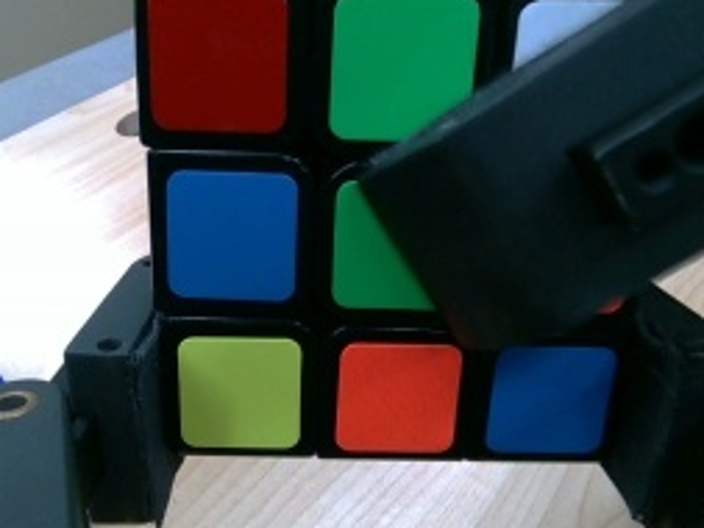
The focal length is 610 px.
Q: Depth of the spot at pixel [596, 423] from the viewer in centimeters?
A: 8.3 centimetres
Q: I want to know how far the spot at pixel [265, 493] is from the spot at pixel [399, 504]. Measure in centimeters.
A: 4.8 centimetres
Q: which one closer to camera, the spot at pixel [399, 504] or the spot at pixel [299, 84]?
A: The spot at pixel [299, 84]
Q: i need the depth for the spot at pixel [265, 493]
Measure in centimeters.
A: 21.3 centimetres
Q: From where this photo was taken, how far away is the spot at pixel [354, 304] in centimeters?
A: 7.7 centimetres
Q: Where along the depth axis is the spot at pixel [240, 120], counting from the camera in centimeters?
A: 6.9 centimetres
Q: What's the distance from my viewpoint to the spot at pixel [115, 154] in centimeters?
A: 41.8 centimetres
Q: how far is it the spot at pixel [240, 120] to the spot at pixel [299, 84]
Measure in centimeters.
A: 0.8 centimetres
